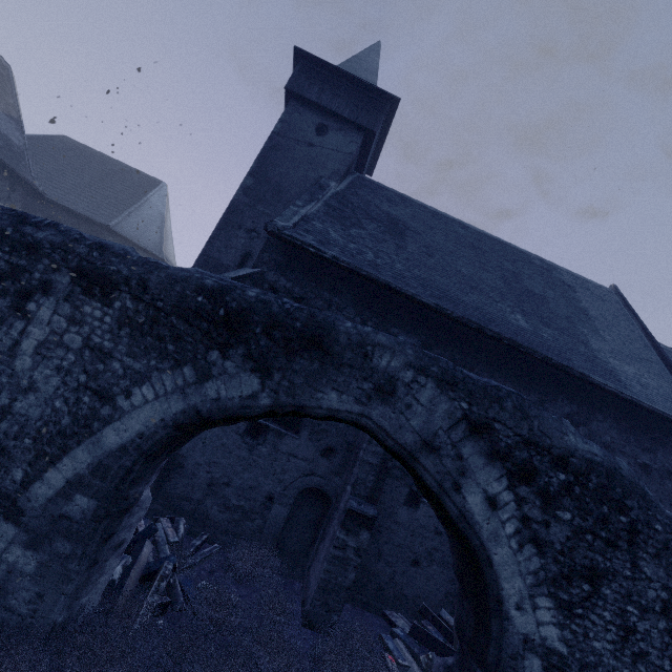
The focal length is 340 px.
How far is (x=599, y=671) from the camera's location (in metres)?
3.63

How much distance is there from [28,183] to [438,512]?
743 inches

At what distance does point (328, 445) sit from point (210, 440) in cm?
275

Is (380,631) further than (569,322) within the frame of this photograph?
No

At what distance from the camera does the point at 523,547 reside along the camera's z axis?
3863 millimetres

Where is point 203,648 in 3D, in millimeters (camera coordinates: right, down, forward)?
(-1773, 4169, 4484)

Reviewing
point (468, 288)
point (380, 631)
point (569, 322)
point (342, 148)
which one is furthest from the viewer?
point (342, 148)

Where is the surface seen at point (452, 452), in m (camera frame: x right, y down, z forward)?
(1.40, 1.40, 4.05)

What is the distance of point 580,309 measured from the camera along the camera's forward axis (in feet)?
40.0

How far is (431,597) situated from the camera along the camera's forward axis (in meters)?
7.76

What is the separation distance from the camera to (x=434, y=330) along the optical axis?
29.5ft

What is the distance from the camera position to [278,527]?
765cm

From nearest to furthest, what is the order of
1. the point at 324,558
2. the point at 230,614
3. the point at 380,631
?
1. the point at 230,614
2. the point at 324,558
3. the point at 380,631

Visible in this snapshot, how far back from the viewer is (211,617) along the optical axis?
194 inches

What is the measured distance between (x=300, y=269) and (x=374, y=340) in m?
5.13

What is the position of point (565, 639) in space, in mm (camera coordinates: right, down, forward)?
(2518, 3336, 3688)

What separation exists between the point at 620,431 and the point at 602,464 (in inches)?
267

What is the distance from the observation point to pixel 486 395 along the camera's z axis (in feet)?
13.8

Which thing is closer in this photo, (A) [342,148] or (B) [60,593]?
(B) [60,593]

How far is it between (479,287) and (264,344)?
8.62 m

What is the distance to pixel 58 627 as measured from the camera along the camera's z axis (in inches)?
143

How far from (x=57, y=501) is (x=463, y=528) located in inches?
183

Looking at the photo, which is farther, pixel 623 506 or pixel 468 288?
pixel 468 288
